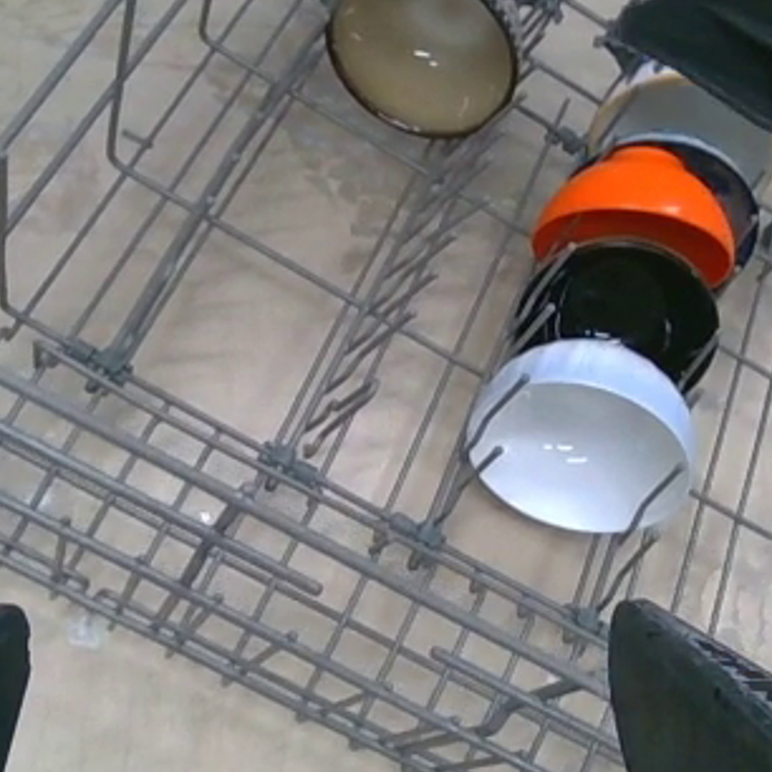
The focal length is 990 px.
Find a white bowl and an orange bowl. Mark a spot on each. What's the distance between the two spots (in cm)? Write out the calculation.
White bowl: at (596, 425), depth: about 50.8 cm
Orange bowl: at (637, 195), depth: about 51.4 cm
Offset in the image plane: about 12.3 cm
Depth offset = 51.4 - 50.8 = 0.6 cm
Total distance = sqrt(offset in the image plane^2 + depth offset^2) = sqrt(12.3^2 + 0.6^2) = 12.3 cm
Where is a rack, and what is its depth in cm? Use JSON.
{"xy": [165, 374], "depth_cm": 54.1}
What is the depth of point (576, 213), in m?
0.529
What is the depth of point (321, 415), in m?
0.555
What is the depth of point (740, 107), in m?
0.338
